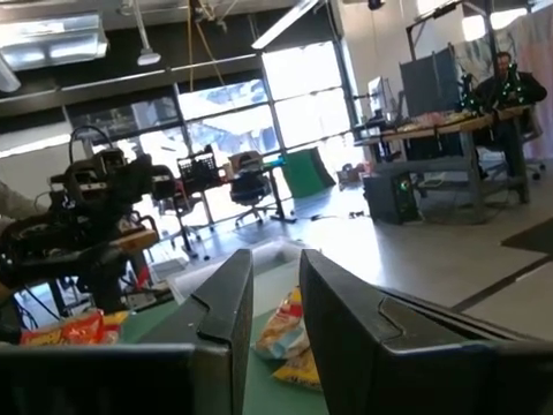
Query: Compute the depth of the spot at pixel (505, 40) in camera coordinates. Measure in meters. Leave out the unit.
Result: 4.4
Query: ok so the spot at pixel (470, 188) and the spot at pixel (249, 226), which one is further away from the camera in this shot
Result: spot at pixel (249, 226)
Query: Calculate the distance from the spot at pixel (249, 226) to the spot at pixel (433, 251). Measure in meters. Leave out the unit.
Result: 2.4
